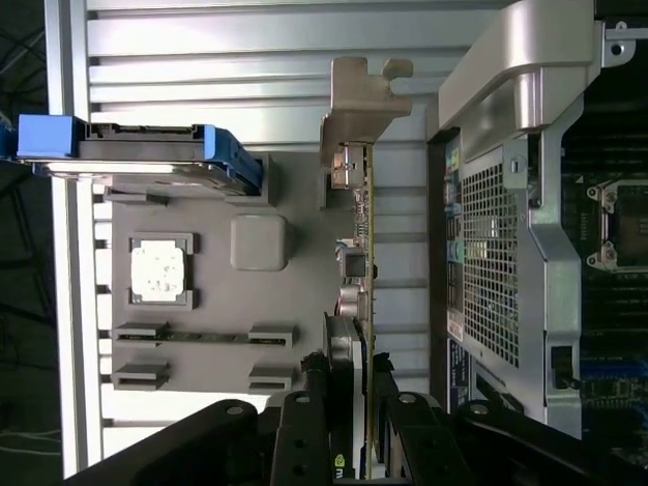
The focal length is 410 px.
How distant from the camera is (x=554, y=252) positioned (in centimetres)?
18.7

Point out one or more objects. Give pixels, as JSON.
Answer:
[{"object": "gpu", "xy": [359, 230]}]

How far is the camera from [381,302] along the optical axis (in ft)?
1.16

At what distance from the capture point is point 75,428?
362mm

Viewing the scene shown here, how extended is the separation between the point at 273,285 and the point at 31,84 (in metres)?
1.26

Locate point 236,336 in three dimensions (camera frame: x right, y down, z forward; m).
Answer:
(-0.074, 0.078, 0.342)

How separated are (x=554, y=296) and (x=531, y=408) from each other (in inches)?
2.30

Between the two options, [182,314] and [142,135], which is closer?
[142,135]

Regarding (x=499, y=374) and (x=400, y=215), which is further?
(x=400, y=215)

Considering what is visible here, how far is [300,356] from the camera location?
34.9 centimetres

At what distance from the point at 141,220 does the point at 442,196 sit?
0.25m

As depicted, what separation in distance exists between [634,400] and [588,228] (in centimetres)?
14.9

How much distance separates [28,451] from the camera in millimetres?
1225

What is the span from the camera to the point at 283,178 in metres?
0.35

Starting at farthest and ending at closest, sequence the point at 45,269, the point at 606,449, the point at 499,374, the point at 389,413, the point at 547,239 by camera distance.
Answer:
1. the point at 45,269
2. the point at 606,449
3. the point at 499,374
4. the point at 547,239
5. the point at 389,413

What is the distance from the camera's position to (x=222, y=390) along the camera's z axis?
35.1 cm

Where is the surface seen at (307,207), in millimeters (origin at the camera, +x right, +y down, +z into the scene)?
(-14, -30, 349)

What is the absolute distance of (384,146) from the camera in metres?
0.35
